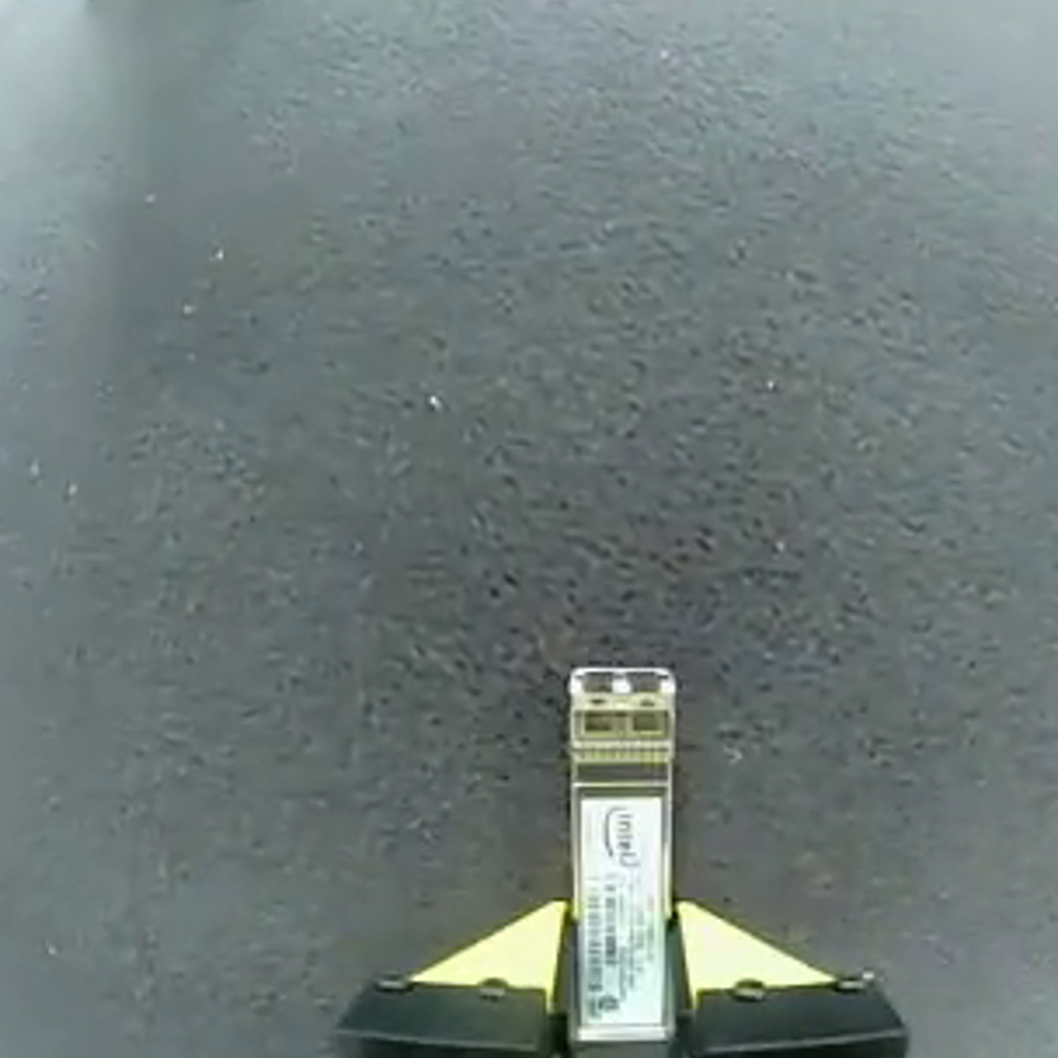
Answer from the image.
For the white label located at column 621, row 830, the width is 0.5 inches.
